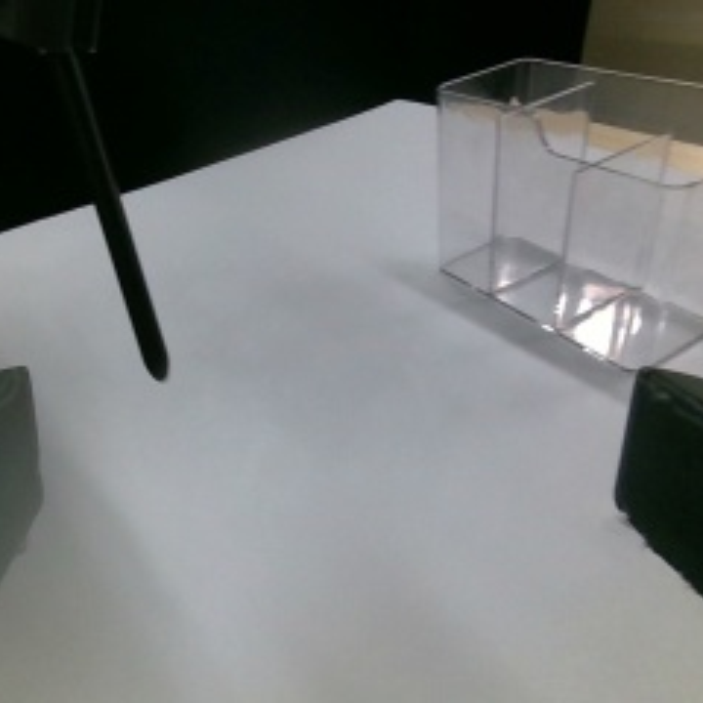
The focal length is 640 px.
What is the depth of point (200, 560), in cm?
22.9
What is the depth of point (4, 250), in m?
0.477
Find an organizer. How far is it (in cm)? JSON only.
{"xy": [607, 165], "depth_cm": 25.8}
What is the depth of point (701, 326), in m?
0.274
